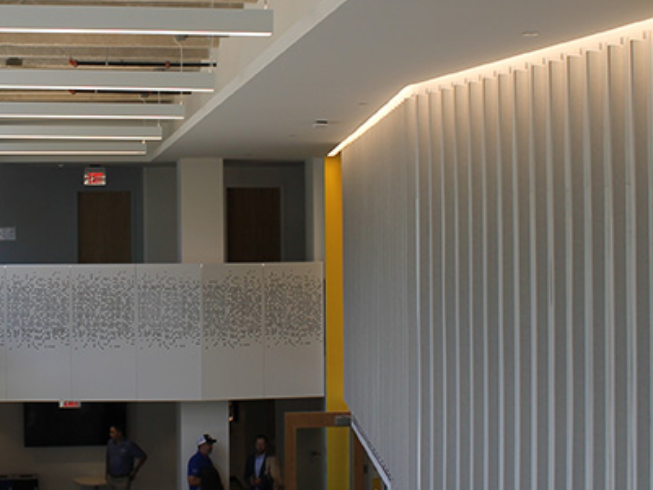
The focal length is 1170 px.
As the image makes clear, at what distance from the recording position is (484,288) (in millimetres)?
6334

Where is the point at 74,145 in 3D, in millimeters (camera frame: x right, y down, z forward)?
(-2292, -904, 10459)

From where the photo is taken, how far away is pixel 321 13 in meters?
4.68

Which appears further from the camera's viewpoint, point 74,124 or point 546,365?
point 74,124

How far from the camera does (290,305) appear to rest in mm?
12295

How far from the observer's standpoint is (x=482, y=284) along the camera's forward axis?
20.8 feet

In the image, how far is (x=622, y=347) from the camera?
200 inches

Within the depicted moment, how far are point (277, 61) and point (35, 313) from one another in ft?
22.3

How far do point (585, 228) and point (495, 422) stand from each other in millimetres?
1374

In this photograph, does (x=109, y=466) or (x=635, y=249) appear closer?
(x=635, y=249)

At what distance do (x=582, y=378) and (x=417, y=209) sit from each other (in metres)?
2.00

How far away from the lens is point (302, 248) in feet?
50.9

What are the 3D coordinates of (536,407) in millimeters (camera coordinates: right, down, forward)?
(970, 762, 5755)

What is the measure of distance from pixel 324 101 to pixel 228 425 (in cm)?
619

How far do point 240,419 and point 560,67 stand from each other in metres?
10.4

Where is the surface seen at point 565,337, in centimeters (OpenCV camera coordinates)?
(106, 41, 553)

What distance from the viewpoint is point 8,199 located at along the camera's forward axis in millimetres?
15247

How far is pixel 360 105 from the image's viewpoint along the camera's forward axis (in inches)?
308

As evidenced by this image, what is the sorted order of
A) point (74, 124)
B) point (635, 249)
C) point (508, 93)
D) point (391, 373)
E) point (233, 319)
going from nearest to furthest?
point (635, 249)
point (508, 93)
point (391, 373)
point (74, 124)
point (233, 319)

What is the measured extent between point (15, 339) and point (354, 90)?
6186 millimetres

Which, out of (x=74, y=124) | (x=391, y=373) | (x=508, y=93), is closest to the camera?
(x=508, y=93)

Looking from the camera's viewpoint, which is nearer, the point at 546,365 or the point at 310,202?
the point at 546,365

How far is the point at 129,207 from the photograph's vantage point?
1568cm
